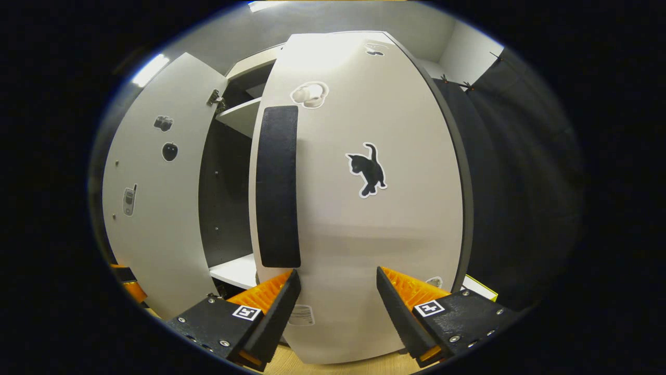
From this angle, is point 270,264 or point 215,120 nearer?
point 270,264

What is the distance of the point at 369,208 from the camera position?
0.166 metres

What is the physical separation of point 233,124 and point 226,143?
7.4cm

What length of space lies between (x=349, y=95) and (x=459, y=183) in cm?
19.3

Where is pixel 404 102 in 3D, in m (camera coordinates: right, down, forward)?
(0.095, -0.137, 0.181)

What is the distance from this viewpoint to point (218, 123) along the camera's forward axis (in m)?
0.364

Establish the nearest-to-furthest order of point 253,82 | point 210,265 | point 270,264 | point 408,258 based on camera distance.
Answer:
point 270,264
point 408,258
point 210,265
point 253,82

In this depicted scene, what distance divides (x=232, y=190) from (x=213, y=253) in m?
0.217

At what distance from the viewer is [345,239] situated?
0.162m

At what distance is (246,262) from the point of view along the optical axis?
39.1cm

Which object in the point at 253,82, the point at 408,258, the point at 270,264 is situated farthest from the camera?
the point at 253,82

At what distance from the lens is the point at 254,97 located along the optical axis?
49.1 centimetres

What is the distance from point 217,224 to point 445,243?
494 mm

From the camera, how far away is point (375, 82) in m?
0.184

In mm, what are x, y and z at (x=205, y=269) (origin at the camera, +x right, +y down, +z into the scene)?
(-316, 217, 270)

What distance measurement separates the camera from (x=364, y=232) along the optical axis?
16.3cm

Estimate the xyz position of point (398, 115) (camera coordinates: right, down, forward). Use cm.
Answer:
(8.1, -10.8, 17.8)

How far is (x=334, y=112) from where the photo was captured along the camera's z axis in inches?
6.91

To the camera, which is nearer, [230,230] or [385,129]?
[385,129]

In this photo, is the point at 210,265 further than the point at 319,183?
Yes

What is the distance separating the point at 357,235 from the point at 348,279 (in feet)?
0.193

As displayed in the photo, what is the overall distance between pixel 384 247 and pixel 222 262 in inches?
17.17

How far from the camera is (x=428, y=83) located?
0.192 metres
